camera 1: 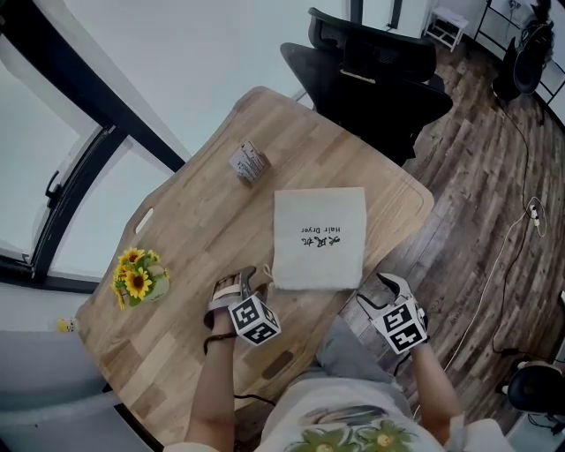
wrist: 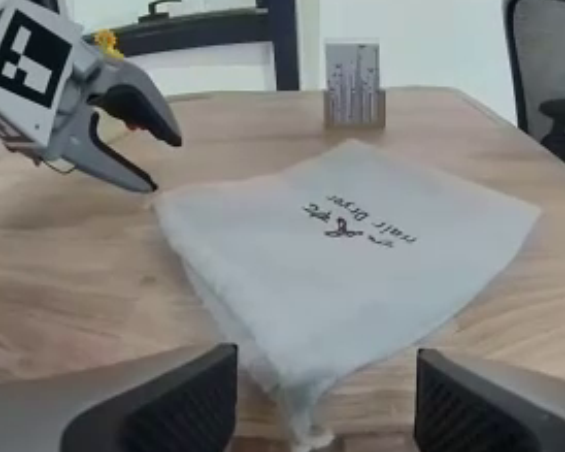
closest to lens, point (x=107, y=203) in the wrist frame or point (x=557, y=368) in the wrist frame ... Point (x=557, y=368) in the wrist frame.
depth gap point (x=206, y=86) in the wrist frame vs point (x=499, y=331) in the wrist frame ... 838 mm.
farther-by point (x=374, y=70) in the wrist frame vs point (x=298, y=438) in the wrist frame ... 285 mm.
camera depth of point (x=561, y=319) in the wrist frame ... 172 mm.
